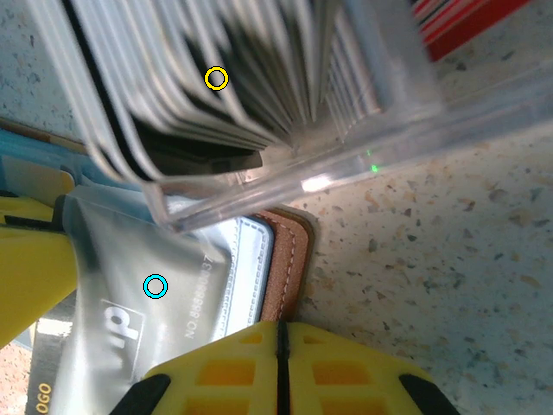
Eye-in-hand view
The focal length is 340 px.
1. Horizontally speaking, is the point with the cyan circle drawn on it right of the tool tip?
no
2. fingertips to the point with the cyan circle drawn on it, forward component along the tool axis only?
about 1.2 cm
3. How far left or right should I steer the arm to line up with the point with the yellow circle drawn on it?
0.9 cm to the left
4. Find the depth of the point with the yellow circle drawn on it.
about 4.5 cm
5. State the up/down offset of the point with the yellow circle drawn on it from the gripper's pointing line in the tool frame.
6.8 cm up
